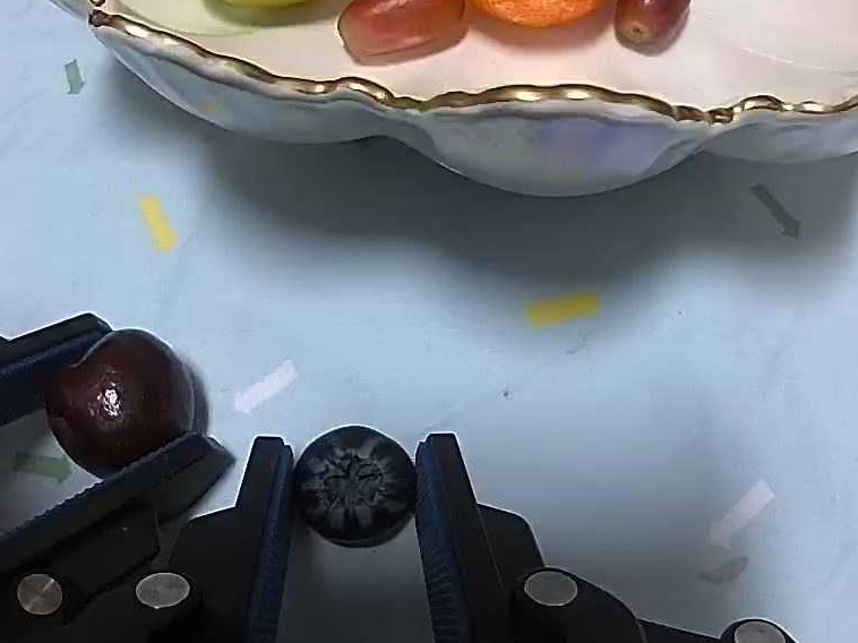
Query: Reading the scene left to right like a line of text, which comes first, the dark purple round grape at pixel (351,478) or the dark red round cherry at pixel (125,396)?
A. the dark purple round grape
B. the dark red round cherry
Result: B
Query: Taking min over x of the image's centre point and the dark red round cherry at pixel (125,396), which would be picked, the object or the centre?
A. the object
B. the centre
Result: A
